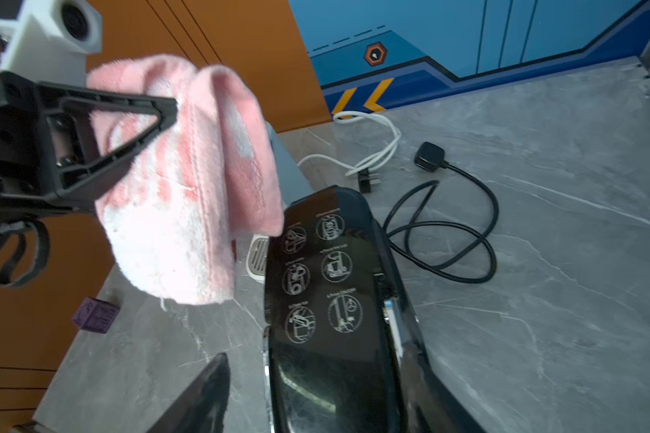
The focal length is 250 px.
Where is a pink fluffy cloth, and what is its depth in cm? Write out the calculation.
Position in the image: (198, 191)
Endpoints: (171, 55), (200, 304)
Span in the image = sqrt((200 - 171)^2 + (304 - 55)^2) = 251 px
Physical span ≈ 14.2 cm
Distance from the camera = focal length * physical span / span in the image = 250 * 14.2 / 251 = 14.1 cm
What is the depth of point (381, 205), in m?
0.479
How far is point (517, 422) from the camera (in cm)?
28.1
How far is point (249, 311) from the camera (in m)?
0.477
